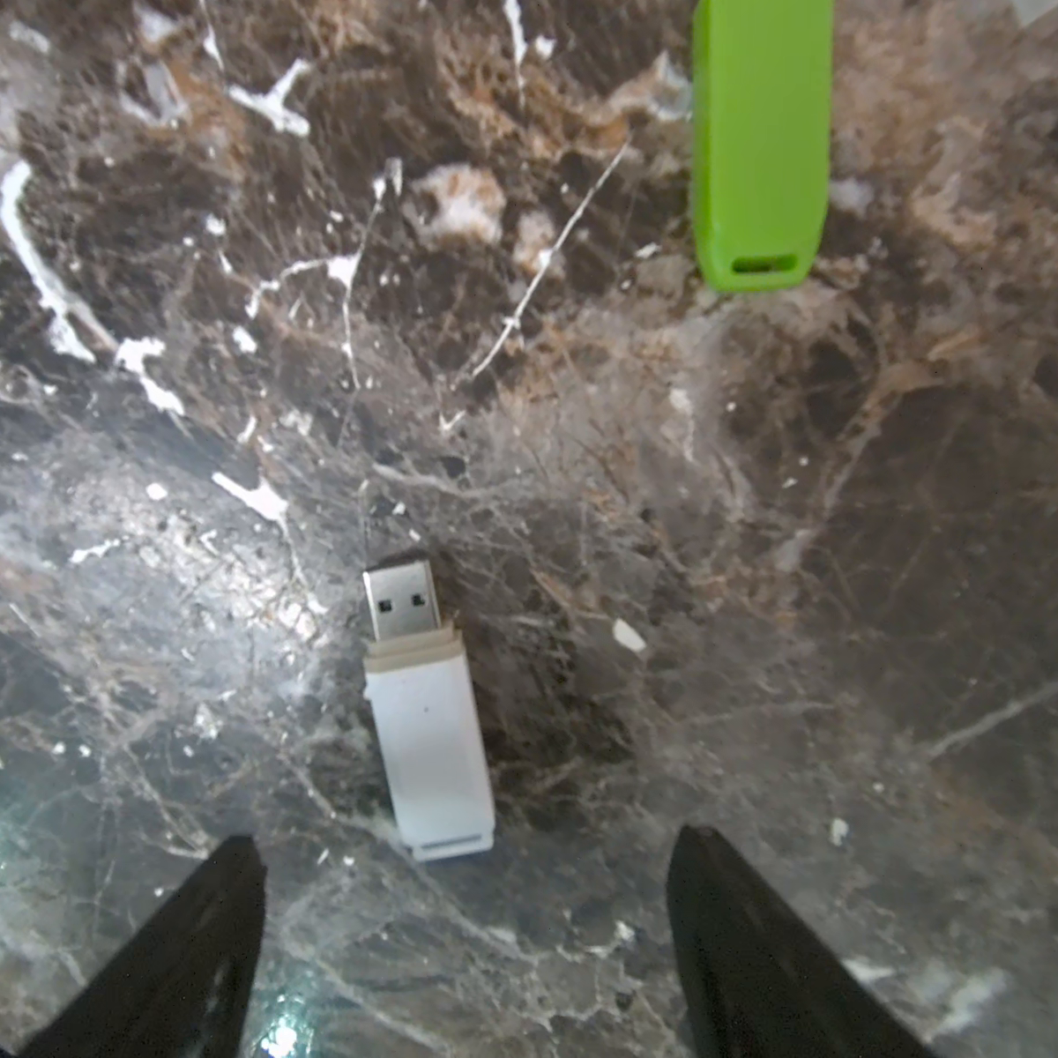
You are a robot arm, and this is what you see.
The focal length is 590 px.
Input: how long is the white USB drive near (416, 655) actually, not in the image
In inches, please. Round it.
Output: 2in.
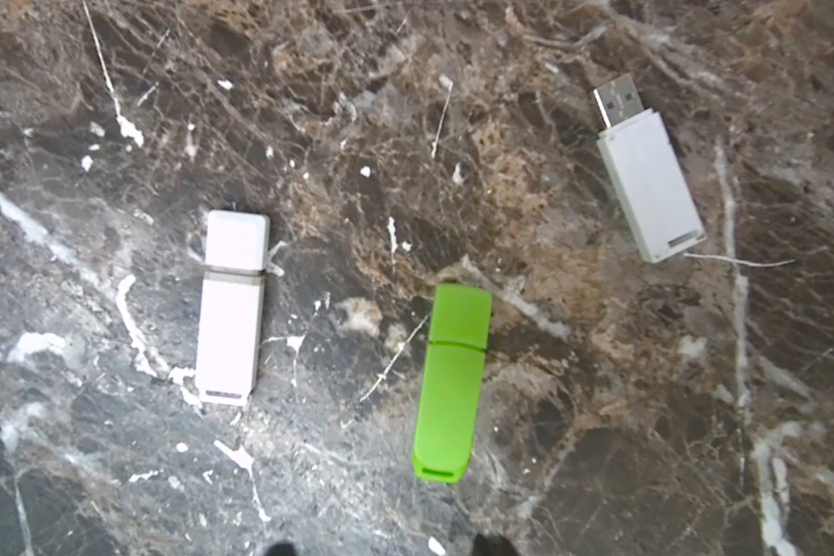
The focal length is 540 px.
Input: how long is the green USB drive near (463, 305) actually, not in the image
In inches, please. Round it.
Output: 2in.
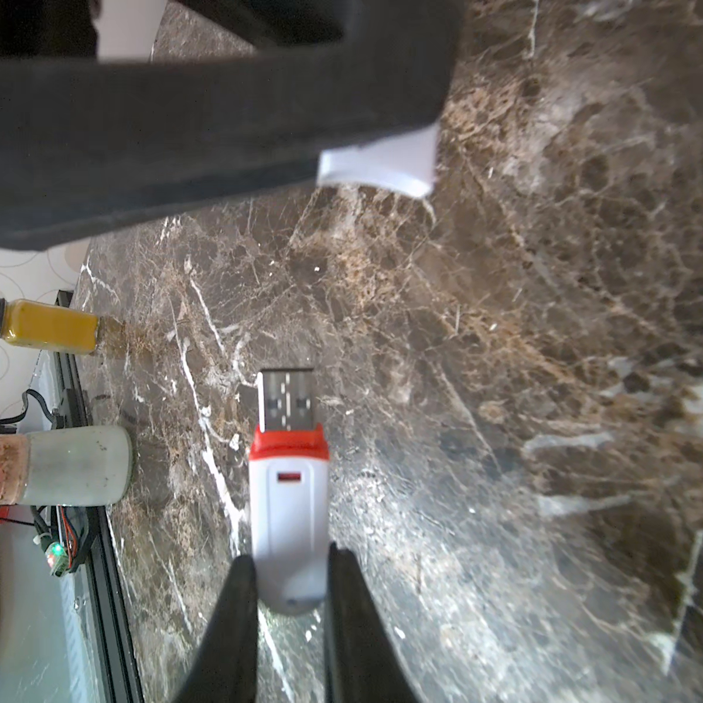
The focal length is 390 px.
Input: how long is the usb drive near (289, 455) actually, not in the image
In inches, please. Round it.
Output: 2in.
